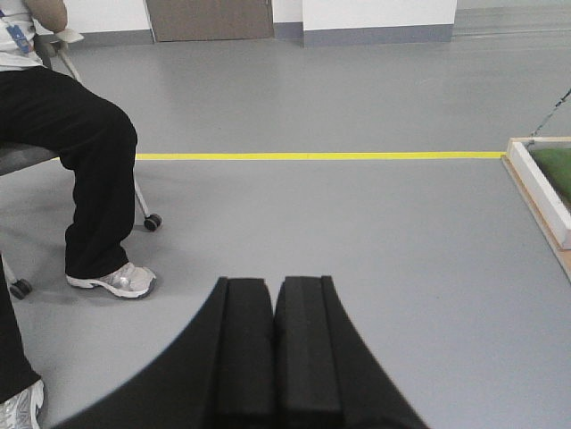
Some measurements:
What's the depth to point [407, 164], in m?

The depth is 1.76 m.

Find a bare grey floor and give the pixel. Write n/a for anything that's not in the picture.

[357, 232]

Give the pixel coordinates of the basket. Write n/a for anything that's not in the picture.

n/a

Compute the depth of point [442, 246] in camera coordinates. Use m.

The depth is 1.37 m.

